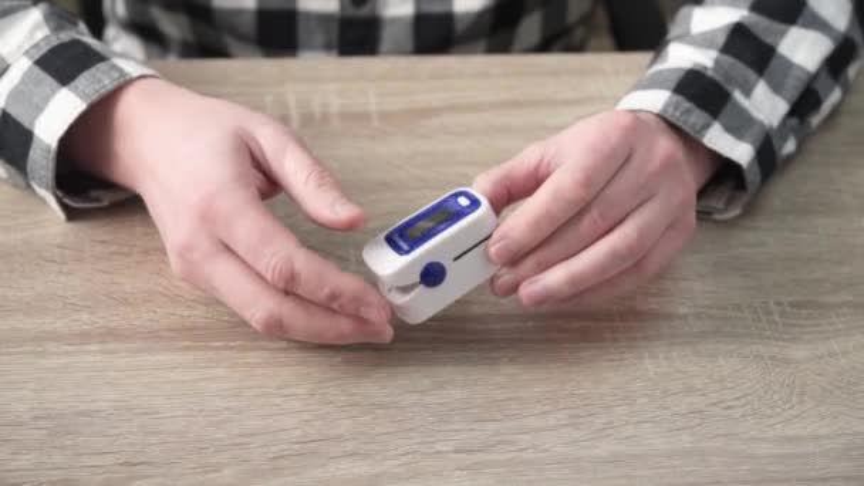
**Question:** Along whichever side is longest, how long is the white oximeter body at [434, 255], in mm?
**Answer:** It's about 56 mm long.

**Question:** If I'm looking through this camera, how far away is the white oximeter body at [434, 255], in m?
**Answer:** The white oximeter body at [434, 255] sits about 0.588 m away.

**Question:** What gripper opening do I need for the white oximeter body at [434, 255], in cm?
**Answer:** Maybe 3.9 cm.

